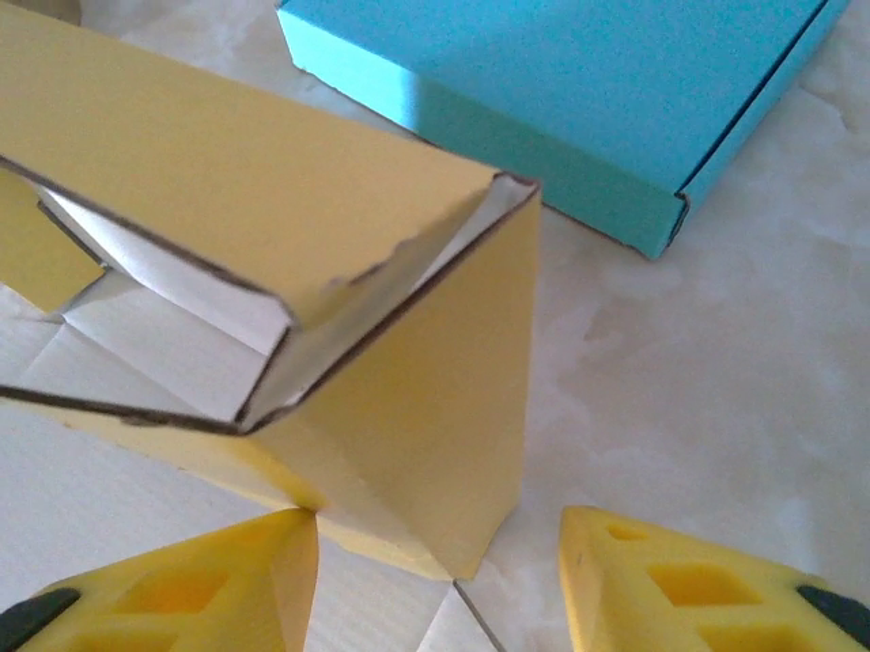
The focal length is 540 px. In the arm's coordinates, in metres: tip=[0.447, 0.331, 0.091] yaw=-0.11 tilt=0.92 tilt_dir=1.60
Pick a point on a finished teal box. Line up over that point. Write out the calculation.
Finished teal box: at (620, 102)
Spot straight below the gripper: (468, 551)
Offset right in the image ~ 0.057 m
Offset up in the image ~ 0.140 m
Image right, in the arm's axes = (cos(yaw), sin(yaw)) = (cos(-0.11), sin(-0.11)) = (0.994, -0.110)
Image up, in the arm's axes = (-sin(yaw), cos(yaw)) = (0.110, 0.994)
Move = offset right * image right + offset up * image up = 0.057 * (0.994, -0.110) + 0.140 * (0.110, 0.994) = (0.072, 0.133) m
Goal = tip + move = (0.447, 0.331) + (0.072, 0.133) = (0.519, 0.464) m
Distance to move = sqrt(0.072**2 + 0.133**2) = 0.151 m
Lined up before the move (within 0.02 m)? 0.151 >= 0.02, so no
